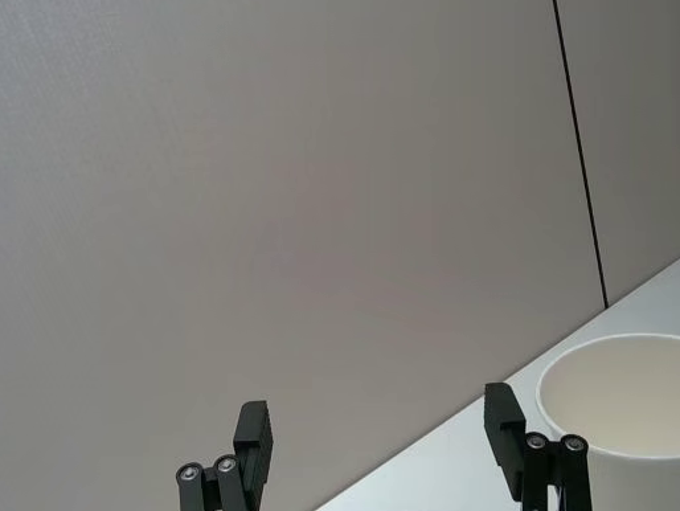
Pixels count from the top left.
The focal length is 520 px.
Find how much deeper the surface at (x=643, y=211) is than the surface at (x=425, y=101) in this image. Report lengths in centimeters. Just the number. 13.7
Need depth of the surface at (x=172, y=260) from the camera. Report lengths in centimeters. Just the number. 31.2
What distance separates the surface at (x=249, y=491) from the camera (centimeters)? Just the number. 15.6
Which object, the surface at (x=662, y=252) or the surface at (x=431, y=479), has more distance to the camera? surface at (x=662, y=252)
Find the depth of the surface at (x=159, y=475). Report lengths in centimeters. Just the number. 32.9
